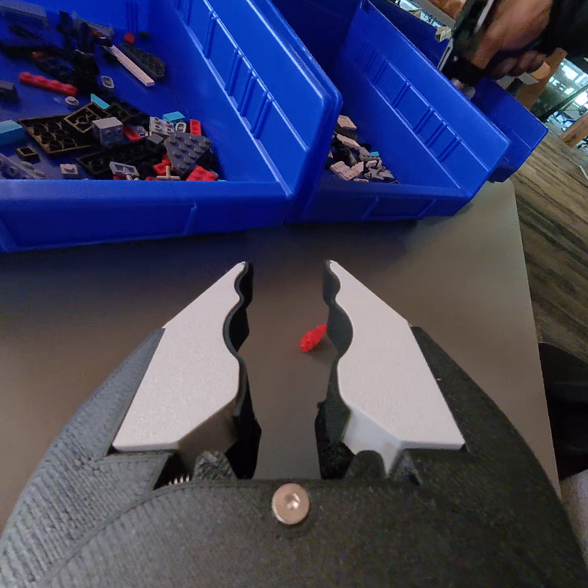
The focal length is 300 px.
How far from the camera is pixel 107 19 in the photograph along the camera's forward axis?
29.0 cm

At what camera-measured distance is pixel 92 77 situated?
22.3cm

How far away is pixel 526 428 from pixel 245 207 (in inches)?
10.64

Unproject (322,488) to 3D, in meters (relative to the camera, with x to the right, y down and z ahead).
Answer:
(0.005, 0.034, 0.052)

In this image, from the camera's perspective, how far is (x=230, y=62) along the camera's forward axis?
21.0 centimetres

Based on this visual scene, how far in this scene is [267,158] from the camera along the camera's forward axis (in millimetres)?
197

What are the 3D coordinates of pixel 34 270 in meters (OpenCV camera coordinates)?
(-0.132, -0.012, 0.153)

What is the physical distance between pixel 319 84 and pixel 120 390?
0.169 metres

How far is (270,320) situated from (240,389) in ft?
0.398

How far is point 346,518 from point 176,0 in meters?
0.364

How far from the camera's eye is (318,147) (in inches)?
7.08

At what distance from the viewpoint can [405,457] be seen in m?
0.061

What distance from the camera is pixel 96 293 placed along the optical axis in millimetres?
159

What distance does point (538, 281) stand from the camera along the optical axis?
93.28 inches

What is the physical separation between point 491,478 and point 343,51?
0.503 meters

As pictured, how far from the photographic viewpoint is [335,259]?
256mm

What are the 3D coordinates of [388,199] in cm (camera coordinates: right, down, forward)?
(7.5, -7.6, 24.5)

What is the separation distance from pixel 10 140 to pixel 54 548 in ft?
0.748
